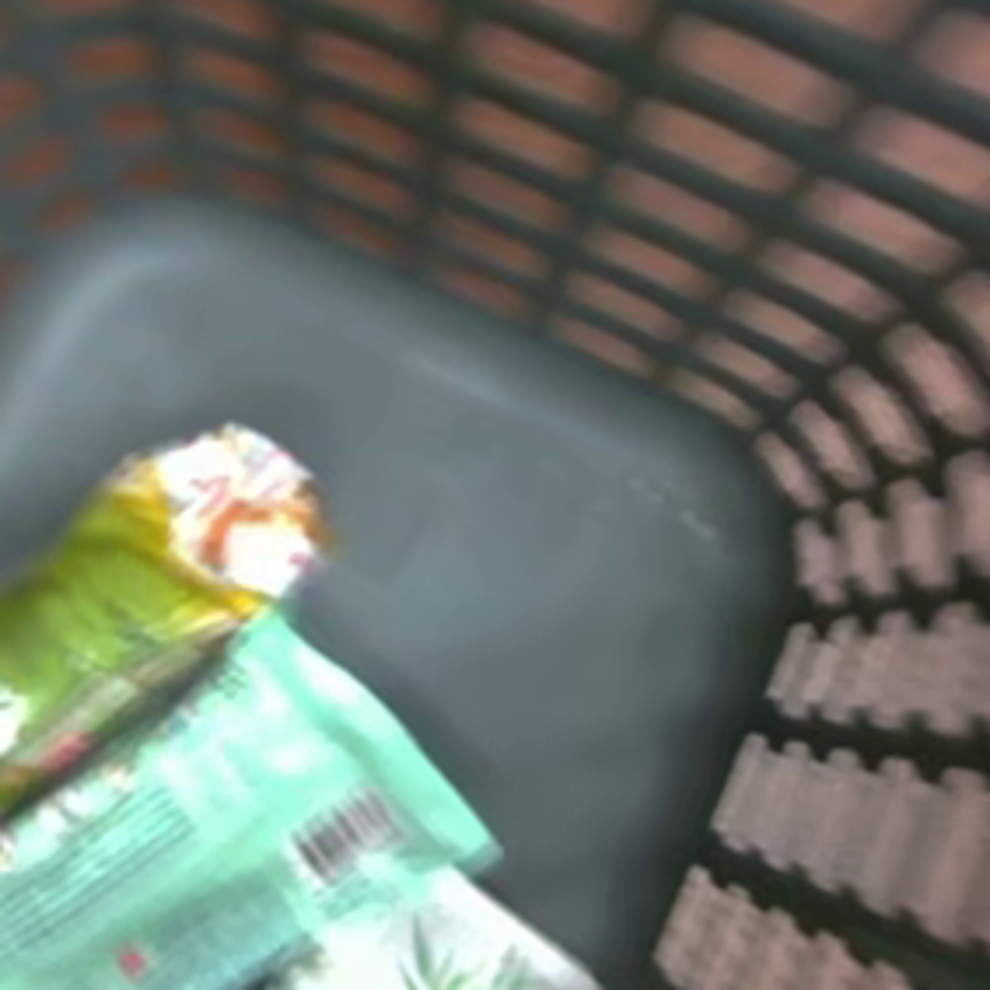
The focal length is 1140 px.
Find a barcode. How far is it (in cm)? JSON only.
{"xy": [358, 827], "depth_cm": 29.0}
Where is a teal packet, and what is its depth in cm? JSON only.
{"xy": [271, 820], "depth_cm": 28.6}
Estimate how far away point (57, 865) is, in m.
0.279
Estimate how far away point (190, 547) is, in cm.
27.4
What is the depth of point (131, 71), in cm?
25.0
